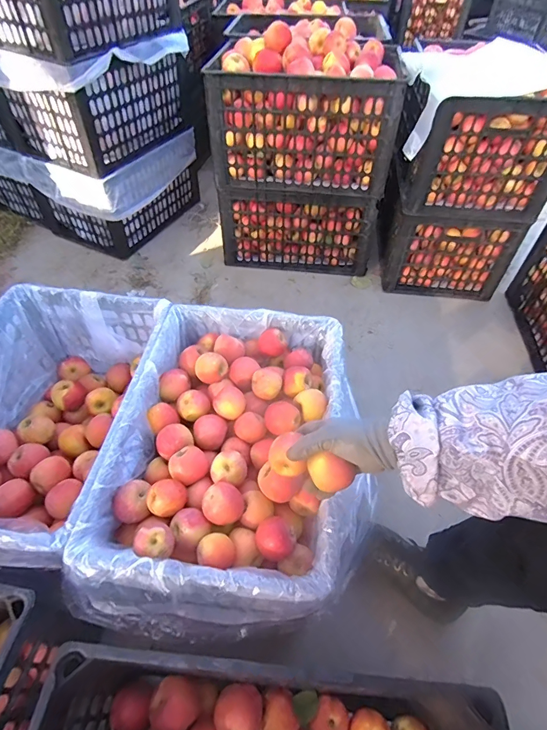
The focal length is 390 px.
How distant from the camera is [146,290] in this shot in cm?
125.6

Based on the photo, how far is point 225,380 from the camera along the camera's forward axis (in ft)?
2.378

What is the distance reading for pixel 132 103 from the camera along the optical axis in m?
1.172

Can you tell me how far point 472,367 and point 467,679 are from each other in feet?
2.409

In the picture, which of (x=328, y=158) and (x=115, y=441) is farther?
(x=328, y=158)

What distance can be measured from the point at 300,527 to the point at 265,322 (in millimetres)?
388

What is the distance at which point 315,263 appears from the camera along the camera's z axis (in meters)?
1.315

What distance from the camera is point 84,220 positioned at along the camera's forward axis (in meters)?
1.312

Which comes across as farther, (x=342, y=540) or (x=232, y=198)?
(x=232, y=198)

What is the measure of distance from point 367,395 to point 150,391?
60.8 cm

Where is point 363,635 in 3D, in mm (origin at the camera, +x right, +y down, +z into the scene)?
(147, 443, 637)

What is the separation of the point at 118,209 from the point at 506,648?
145.2 cm

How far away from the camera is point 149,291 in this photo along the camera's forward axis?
1252mm

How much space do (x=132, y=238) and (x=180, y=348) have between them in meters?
0.784

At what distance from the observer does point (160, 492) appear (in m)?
0.554

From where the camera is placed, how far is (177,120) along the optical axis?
138.6cm

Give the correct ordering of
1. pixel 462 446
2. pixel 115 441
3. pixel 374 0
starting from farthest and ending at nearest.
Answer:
pixel 374 0 → pixel 115 441 → pixel 462 446

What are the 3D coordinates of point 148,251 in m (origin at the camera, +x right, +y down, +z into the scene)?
(-0.453, -0.410, 1.410)

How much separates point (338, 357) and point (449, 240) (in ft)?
2.144

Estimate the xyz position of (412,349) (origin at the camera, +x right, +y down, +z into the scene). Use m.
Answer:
(0.414, -0.047, 1.155)

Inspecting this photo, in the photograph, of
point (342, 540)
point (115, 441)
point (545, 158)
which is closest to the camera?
point (342, 540)

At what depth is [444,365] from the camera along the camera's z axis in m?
1.126

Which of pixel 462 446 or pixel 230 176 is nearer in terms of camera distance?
pixel 462 446
